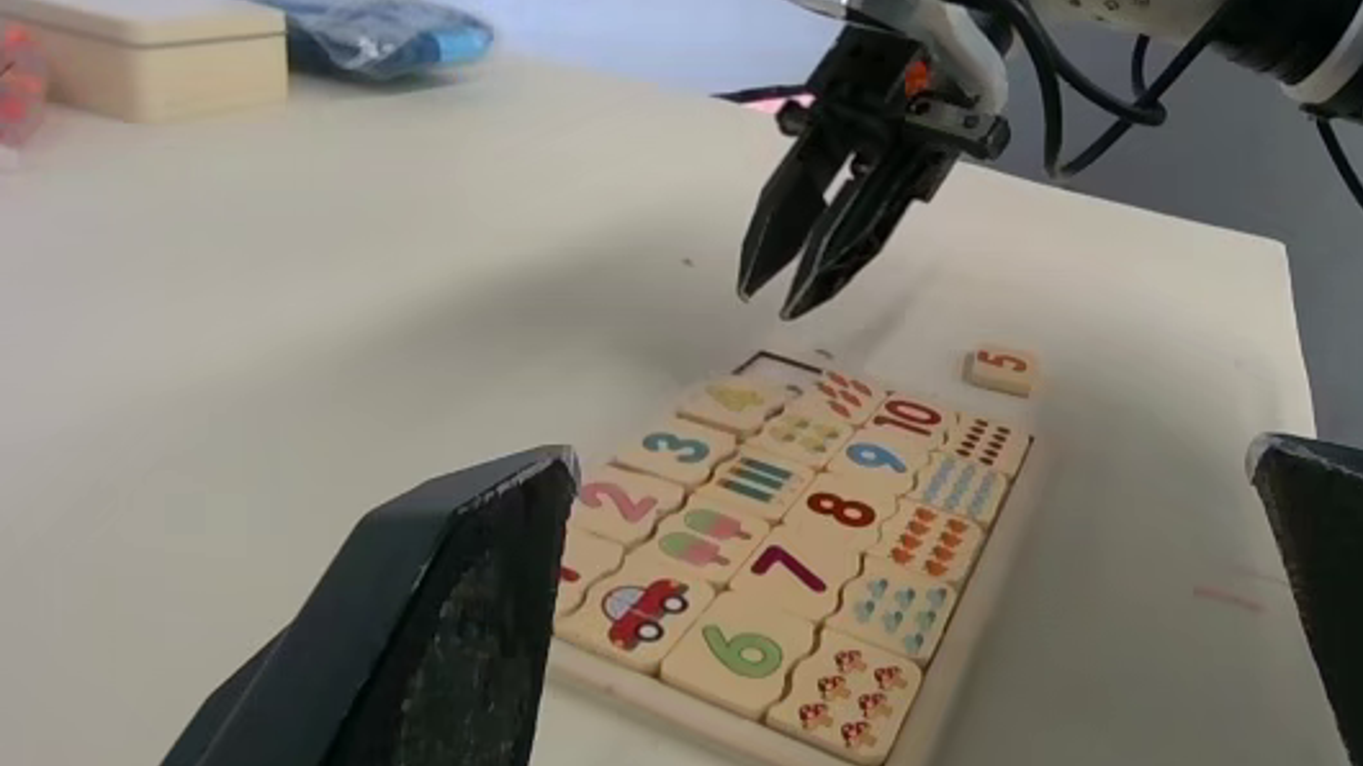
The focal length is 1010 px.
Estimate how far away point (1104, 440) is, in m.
0.39
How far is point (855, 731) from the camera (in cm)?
22.8
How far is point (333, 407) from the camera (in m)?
0.32
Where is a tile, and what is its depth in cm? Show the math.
Position in the image: (739, 651)
Edge pixels: (689, 630), (785, 675)
Apparent span = √((785 − 689)² + (675 − 630)²) = 106 px
Physical span ≈ 2.6 cm
Distance from the camera = focal length × physical span ÷ apparent span = 1010 × 2.6 ÷ 106 = 24.8 cm
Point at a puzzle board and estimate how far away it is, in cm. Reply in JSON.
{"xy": [785, 569], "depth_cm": 27.6}
